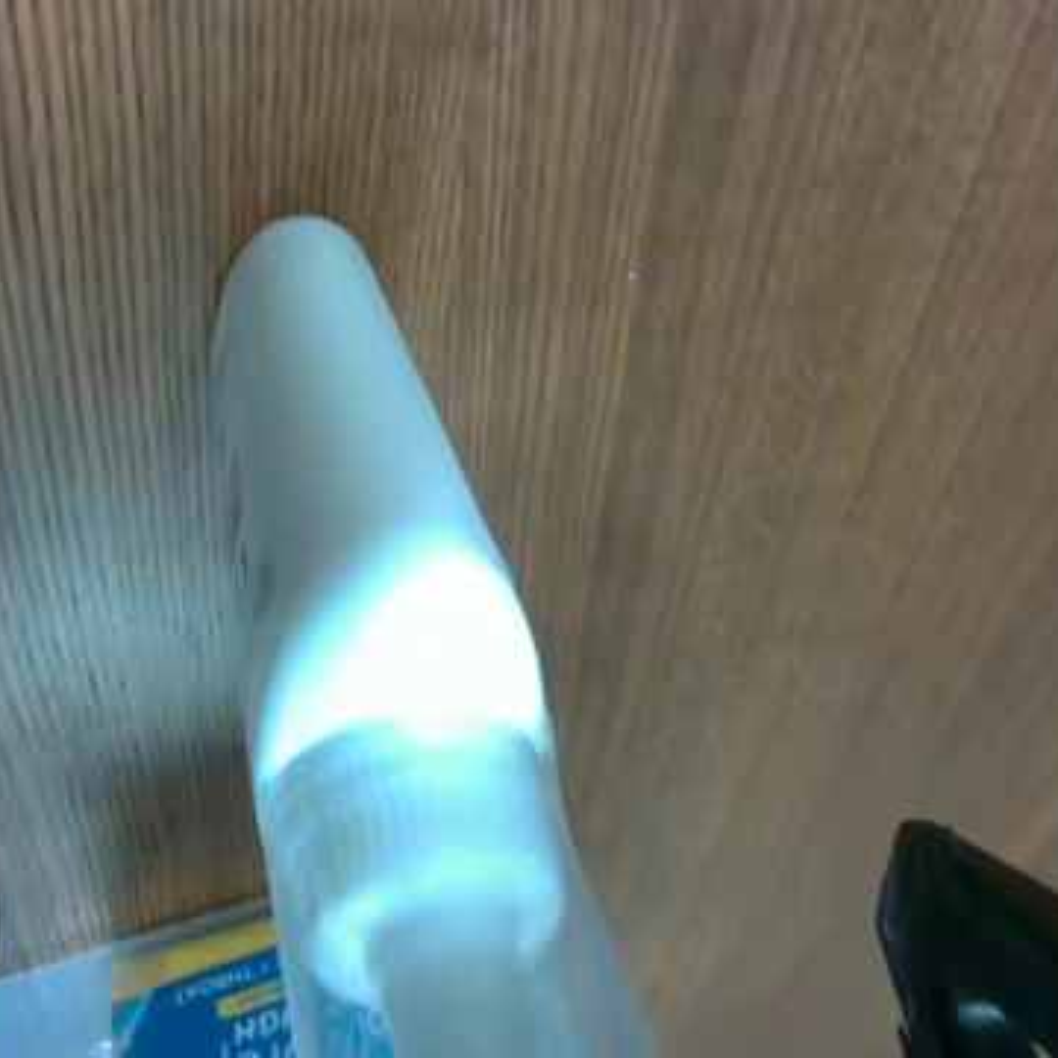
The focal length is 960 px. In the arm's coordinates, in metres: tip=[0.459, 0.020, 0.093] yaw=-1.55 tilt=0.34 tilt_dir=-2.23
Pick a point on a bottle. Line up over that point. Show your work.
Bottle: at (445, 938)
Going straight down, the gripper lands at: (286, 366)
Gap right in the picture ≈ -0.002 m
Gap up in the picture ≈ 0.009 m (as if seen from straight overhead; perspective puts the point's pixel below the landing spot)
Picture right, in the arm's axes = (cos(yaw), sin(yaw)) = (cos(-1.55), sin(-1.55)) = (0.021, -1.000)
Picture up, in the arm's axes = (-sin(yaw), cos(yaw)) = (1.000, 0.021)
Move = gap right * picture right + gap up * picture up = -0.002 * (0.021, -1.000) + 0.009 * (1.000, 0.021) = (0.009, 0.002) m
Goal = tip + move = (0.459, 0.020) + (0.009, 0.002) = (0.468, 0.022) m
Distance to move = sqrt(0.009^2 + 0.002^2) = 0.009 m
Already lined up (within 0.02 m)? 0.009 < 0.02, so yes
